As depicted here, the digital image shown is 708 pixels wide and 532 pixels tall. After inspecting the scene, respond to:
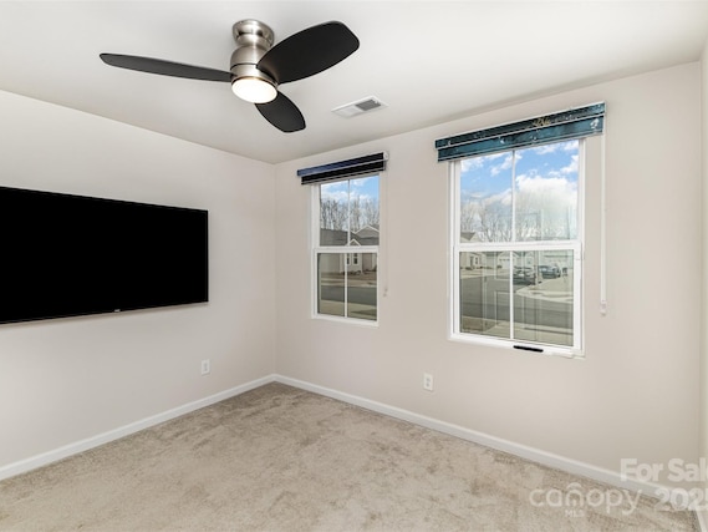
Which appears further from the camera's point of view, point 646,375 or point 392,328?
point 392,328

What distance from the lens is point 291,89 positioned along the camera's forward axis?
225cm

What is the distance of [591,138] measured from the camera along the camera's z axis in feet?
7.46

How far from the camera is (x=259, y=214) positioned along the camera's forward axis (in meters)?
3.95

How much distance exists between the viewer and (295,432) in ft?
9.47

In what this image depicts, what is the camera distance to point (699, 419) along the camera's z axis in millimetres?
1976

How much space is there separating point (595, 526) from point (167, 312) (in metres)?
3.32

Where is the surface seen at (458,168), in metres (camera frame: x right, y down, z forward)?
(0.84, -0.78, 2.90)

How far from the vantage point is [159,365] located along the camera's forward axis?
10.2 feet

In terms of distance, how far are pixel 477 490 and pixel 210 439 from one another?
1.96 metres

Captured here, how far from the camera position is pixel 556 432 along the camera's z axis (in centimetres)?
241

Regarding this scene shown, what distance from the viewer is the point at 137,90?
7.45ft

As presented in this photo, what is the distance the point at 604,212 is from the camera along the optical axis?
2231mm

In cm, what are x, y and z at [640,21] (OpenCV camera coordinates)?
(130, -111, 164)

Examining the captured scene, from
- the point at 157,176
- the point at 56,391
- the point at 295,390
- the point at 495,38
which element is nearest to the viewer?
the point at 495,38

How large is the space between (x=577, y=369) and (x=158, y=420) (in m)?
3.28

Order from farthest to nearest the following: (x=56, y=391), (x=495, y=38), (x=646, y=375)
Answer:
(x=56, y=391) → (x=646, y=375) → (x=495, y=38)

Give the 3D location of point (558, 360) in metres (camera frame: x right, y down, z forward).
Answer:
(1.36, 0.63, 2.40)

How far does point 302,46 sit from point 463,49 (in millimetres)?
920

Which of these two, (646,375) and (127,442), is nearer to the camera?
(646,375)

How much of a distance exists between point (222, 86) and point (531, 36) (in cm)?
173

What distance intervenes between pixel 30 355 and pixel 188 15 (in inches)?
94.2

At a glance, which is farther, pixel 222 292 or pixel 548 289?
pixel 222 292
